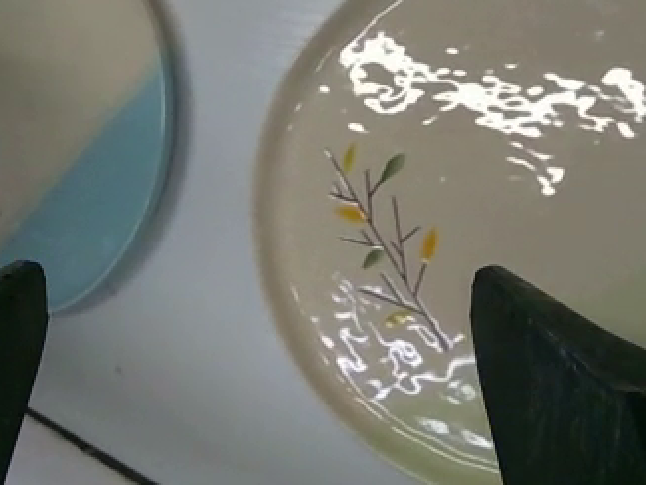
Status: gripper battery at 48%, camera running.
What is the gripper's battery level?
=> 48%
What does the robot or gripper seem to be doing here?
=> It seems to be handling plates, with its open jaws held over them.
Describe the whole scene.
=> Two glossy round plates sit on a pale surface, both running out of view. The one on the right is beige with a leafy twig design and a greenish area, and the one on the left is cream and blue. Two dark gripper jaws reach in from the lower left and lower right.
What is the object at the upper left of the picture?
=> It is part of a round, two-tone piece of dishware, probably a plate.
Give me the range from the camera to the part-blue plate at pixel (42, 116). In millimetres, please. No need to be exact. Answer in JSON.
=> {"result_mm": 403}
